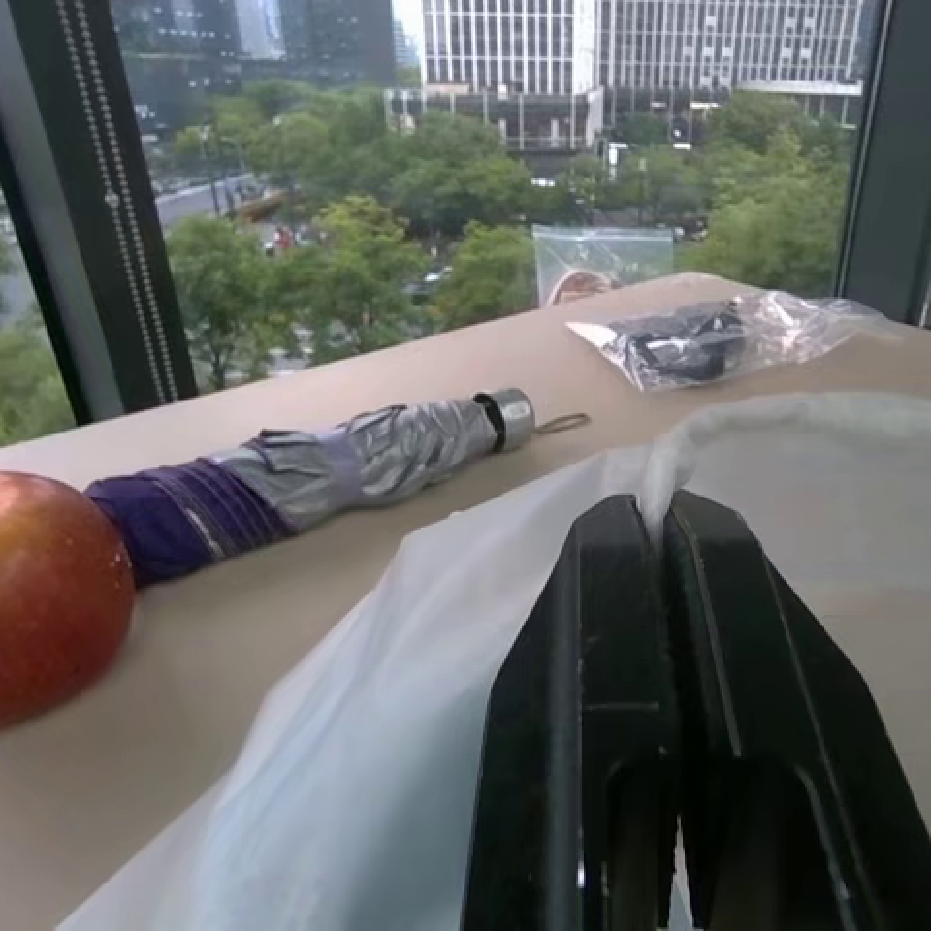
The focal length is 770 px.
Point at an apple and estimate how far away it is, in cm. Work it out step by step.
Location: (43, 571)
Edge pixels: (44, 480), (44, 708)
Span in pixels = 708 - 480 = 228 px
True span ~ 7.6 cm
Depth = focal length * true span / span in pixels = 770 * 7.6 / 228 = 25.7 cm
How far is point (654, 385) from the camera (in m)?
0.516
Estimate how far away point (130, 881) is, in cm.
19.9
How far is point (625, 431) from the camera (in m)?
0.457
